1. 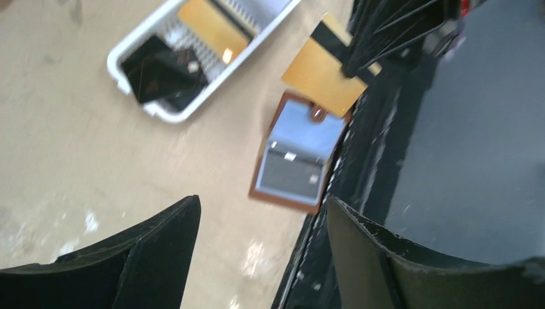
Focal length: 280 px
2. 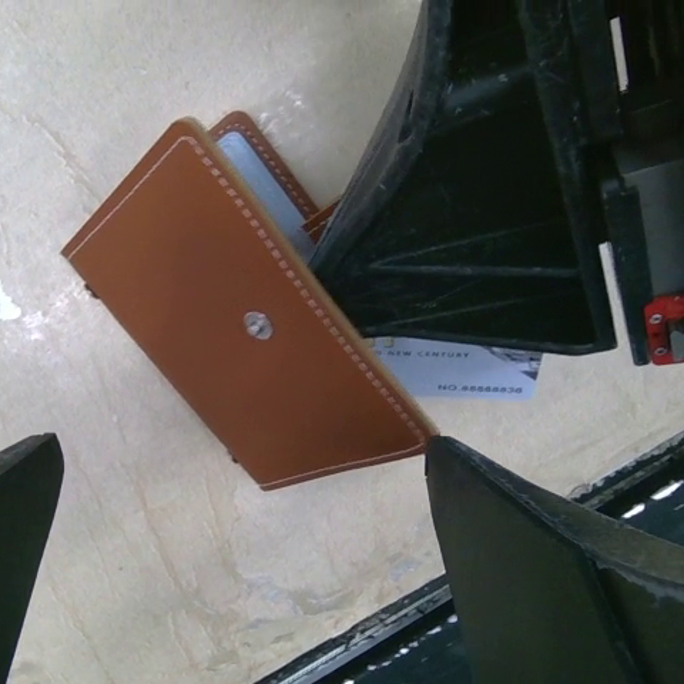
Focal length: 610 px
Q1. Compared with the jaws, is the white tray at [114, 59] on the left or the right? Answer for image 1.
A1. My answer: left.

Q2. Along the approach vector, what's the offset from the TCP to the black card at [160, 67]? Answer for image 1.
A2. It's 20.7 centimetres.

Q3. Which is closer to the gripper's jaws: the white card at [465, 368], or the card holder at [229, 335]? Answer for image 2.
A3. The card holder sits closer.

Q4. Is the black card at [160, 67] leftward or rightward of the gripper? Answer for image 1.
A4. Confirmed: left.

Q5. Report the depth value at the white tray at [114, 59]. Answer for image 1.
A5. About 29.8 centimetres from the camera.

